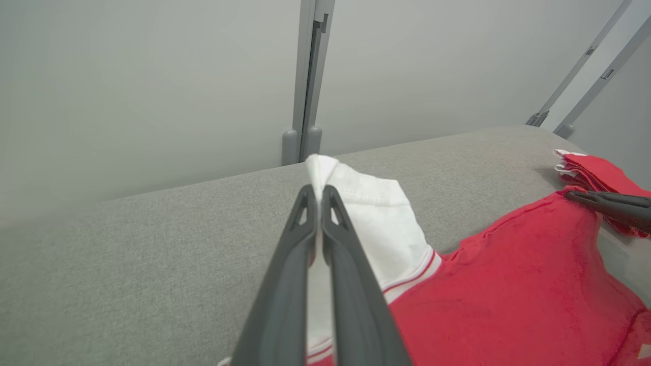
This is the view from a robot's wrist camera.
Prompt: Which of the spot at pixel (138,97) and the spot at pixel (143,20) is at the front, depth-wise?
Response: spot at pixel (143,20)

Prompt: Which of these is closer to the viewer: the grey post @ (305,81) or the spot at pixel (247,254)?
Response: spot at pixel (247,254)

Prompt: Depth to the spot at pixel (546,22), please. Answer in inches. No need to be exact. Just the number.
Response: 28

